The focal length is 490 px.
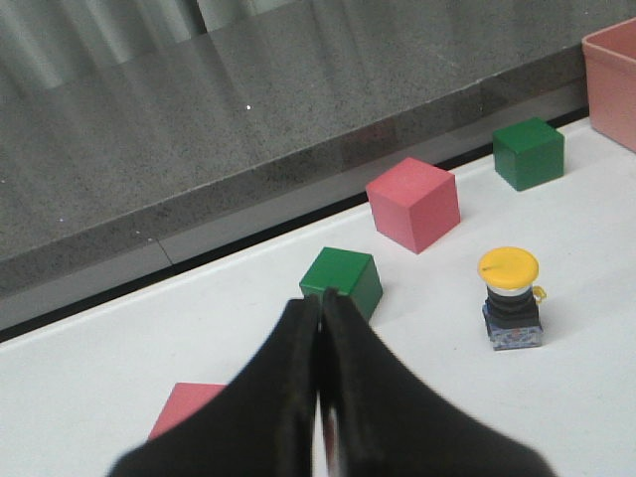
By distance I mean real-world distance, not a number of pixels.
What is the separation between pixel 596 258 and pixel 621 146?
16.6cm

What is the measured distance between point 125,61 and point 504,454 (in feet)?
3.543

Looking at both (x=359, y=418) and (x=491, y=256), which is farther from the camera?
(x=491, y=256)

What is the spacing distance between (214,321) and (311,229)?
0.145 metres

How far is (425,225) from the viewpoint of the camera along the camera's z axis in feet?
1.486

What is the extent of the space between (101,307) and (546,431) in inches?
17.57

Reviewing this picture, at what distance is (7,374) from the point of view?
19.61 inches

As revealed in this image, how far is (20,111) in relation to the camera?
941 mm

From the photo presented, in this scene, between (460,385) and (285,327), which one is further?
(460,385)

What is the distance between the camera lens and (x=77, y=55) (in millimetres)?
1004

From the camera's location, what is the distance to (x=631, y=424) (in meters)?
0.301

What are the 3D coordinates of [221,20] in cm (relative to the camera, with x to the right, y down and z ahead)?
(-19.9, -39.9, 99.7)

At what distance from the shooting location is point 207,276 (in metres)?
0.528

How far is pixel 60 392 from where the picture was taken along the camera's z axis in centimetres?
45.8

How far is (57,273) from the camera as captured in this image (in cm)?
51.1

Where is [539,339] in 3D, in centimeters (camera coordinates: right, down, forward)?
(15.9, 8.9, 35.5)

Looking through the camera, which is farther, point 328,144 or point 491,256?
point 328,144

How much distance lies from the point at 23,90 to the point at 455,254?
0.983 meters

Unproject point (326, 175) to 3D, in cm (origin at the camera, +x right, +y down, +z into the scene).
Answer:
(0.8, -4.4, 51.7)

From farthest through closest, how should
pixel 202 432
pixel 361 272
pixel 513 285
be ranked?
pixel 361 272
pixel 513 285
pixel 202 432

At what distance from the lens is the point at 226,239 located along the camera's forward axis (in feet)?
1.783

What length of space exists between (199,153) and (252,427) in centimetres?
51.3

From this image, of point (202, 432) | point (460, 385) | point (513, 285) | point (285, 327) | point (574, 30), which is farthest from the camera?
point (574, 30)
